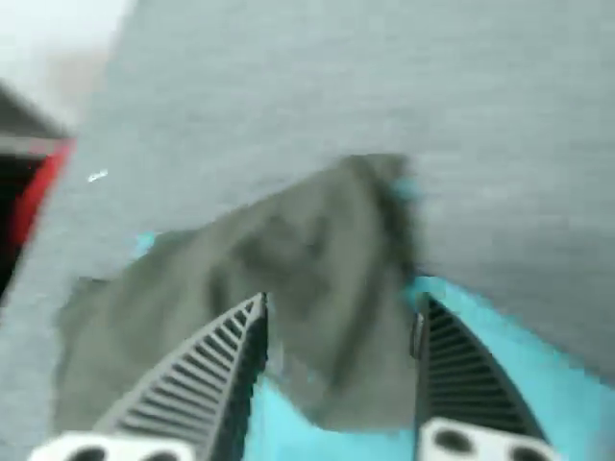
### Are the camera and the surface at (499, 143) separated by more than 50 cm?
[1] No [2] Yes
1

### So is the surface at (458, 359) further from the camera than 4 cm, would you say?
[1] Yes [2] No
1

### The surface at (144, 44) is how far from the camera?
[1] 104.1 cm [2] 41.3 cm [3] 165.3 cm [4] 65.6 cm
2

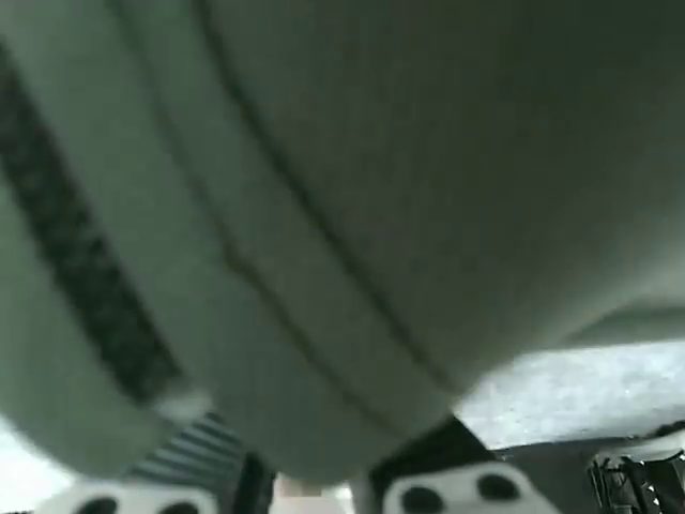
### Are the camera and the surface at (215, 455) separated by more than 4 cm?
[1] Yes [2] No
1

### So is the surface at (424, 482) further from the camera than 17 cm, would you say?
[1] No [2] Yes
1

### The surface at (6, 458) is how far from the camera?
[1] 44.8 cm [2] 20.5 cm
2

